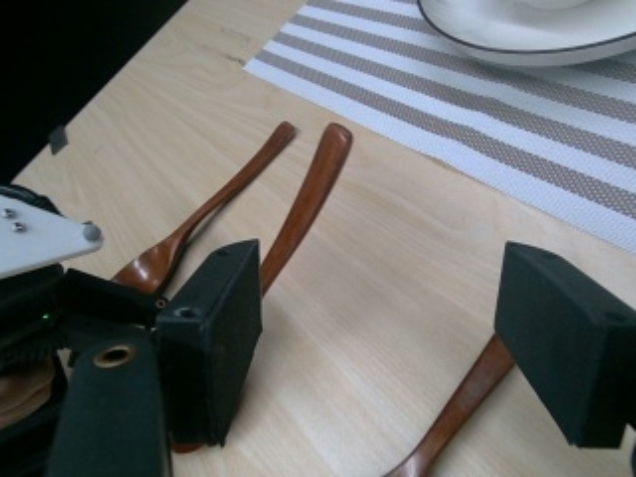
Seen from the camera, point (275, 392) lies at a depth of 22.0 centimetres.
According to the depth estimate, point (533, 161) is 21.2 centimetres from the camera.
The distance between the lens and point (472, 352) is 18.4 centimetres.
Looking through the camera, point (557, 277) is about 7.9 centimetres away.
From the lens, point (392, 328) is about 20.6 centimetres away.
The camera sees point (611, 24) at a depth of 21.9 centimetres.
